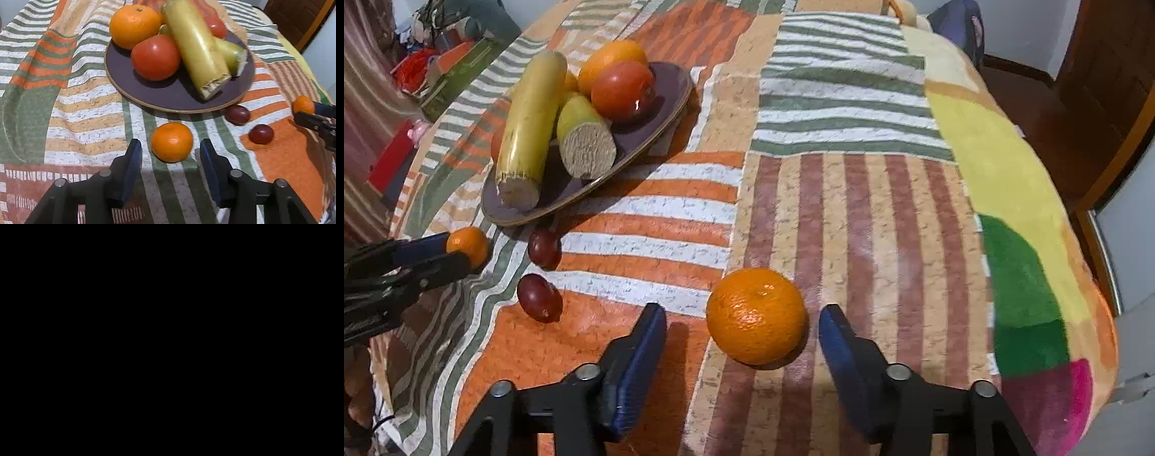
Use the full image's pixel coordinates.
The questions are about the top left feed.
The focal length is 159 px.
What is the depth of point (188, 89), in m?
0.17
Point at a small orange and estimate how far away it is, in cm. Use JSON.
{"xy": [172, 142], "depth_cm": 11.6}
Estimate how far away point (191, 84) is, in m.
0.18
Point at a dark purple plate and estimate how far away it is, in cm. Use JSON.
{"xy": [178, 96], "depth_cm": 16.1}
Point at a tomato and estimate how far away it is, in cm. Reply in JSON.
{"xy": [155, 57], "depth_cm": 14.2}
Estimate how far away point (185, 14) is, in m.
0.14
